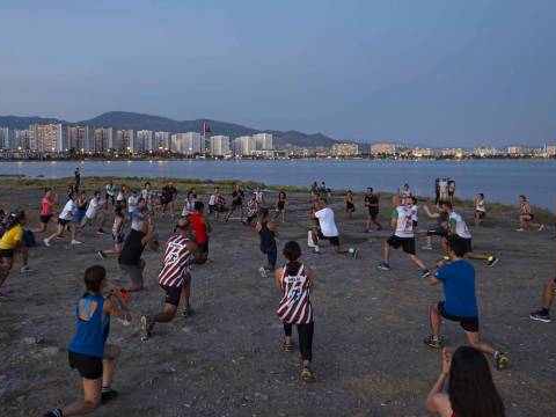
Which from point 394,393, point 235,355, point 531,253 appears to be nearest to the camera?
point 394,393

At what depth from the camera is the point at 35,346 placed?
20.9 feet

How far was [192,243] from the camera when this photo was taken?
7.07m

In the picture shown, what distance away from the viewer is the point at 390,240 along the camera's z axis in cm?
1062

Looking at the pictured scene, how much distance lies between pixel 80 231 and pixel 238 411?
13.2 m

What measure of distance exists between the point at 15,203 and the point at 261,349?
23.9 meters

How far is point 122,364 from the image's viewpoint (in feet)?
19.4

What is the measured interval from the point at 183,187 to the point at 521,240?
115 ft

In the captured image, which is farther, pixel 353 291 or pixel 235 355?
pixel 353 291

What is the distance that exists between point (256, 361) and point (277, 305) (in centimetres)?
234

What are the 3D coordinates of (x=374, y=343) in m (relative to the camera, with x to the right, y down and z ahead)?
(1.35, 1.90, 6.72)

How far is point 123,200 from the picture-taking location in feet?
57.7

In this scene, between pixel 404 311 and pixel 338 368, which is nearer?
pixel 338 368

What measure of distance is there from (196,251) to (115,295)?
2508 mm

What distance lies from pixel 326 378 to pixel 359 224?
48.6ft

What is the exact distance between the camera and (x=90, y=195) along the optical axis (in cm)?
3344

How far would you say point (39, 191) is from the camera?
35.6 m

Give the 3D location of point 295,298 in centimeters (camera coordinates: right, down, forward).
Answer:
(21, 104, 551)

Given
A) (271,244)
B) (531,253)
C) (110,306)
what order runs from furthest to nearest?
(531,253) > (271,244) > (110,306)

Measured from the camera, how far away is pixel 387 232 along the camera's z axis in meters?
17.6

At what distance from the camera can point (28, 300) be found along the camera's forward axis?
27.5 feet

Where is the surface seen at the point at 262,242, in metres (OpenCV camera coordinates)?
(-0.36, 0.77, 10.67)

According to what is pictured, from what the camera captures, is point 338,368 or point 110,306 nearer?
point 110,306
